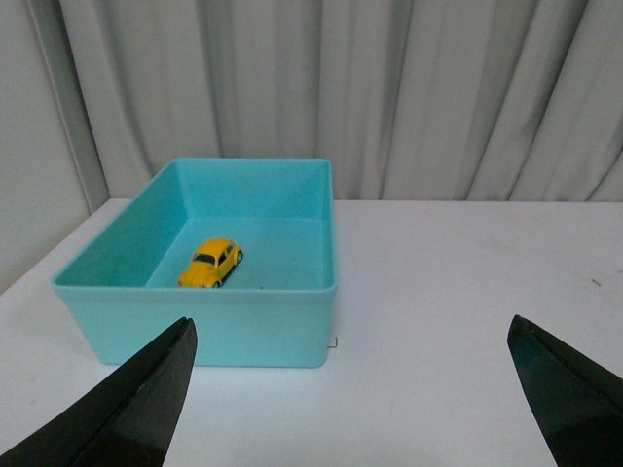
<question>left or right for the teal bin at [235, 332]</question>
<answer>left</answer>
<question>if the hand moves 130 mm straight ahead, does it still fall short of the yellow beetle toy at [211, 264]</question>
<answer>yes</answer>
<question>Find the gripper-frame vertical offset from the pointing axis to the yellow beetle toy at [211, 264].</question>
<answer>Go 18.7 cm down.</answer>
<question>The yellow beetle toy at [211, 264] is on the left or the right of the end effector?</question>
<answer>Hmm, left.</answer>
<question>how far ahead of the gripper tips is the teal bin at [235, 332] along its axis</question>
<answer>18.6 cm more.</answer>
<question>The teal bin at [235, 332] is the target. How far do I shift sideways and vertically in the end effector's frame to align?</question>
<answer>It's 7.8 cm left and 18.0 cm down.</answer>
